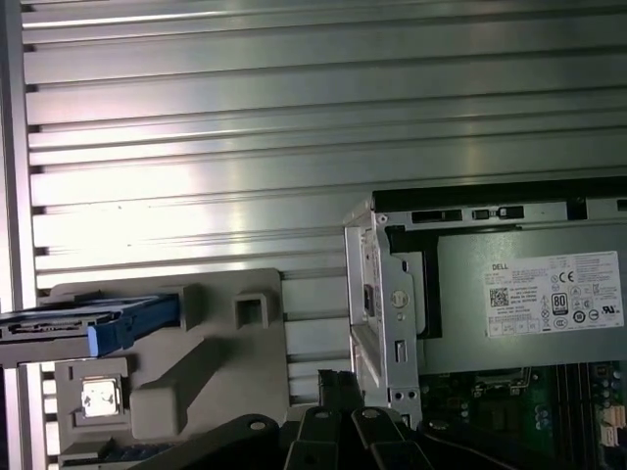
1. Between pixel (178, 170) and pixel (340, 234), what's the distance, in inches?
6.6 inches.
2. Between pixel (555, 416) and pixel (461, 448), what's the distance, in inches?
13.2 inches.
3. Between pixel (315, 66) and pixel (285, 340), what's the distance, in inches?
10.5 inches.
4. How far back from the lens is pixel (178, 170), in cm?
37.4 centimeters.
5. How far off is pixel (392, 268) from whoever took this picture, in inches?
7.9 inches.
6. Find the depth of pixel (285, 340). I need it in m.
0.369 meters.
